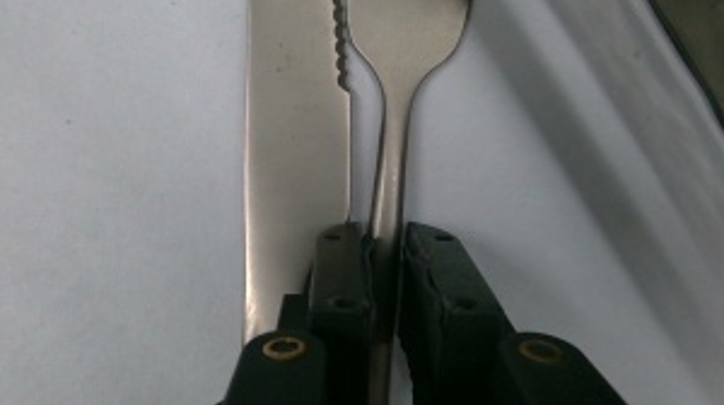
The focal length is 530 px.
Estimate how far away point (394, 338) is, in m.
0.092
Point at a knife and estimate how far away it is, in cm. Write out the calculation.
Position in the image: (298, 95)
Opposite edges: (247, 139), (348, 139)
Apparent size = 348 − 247 = 101 px
Actual size ≈ 2.0 cm
Depth = focal length × actual size / apparent size = 530 × 2.0 / 101 = 10.5 cm
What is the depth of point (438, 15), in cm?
9.7
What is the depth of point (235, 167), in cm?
10.3
